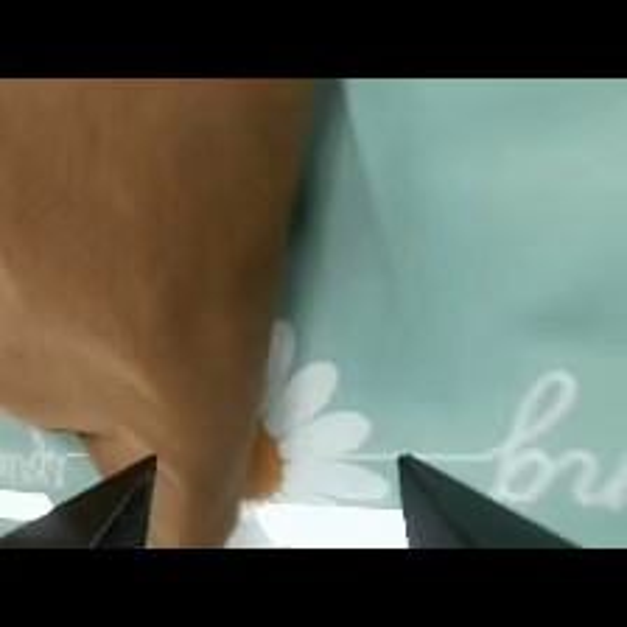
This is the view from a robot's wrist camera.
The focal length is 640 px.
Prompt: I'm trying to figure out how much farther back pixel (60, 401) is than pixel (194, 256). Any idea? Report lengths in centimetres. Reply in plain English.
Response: It's 6.6 cm deeper.

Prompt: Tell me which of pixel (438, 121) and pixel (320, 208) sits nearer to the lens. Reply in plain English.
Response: It looks like pixel (438, 121) is nearer.

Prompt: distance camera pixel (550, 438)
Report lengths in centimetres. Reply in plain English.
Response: Around 18.3 cm.

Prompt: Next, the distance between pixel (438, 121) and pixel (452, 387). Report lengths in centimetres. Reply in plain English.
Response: Around 7.7 cm, point to point.

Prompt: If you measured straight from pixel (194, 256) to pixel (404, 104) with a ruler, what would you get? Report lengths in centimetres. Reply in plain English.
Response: About 7.3 cm.

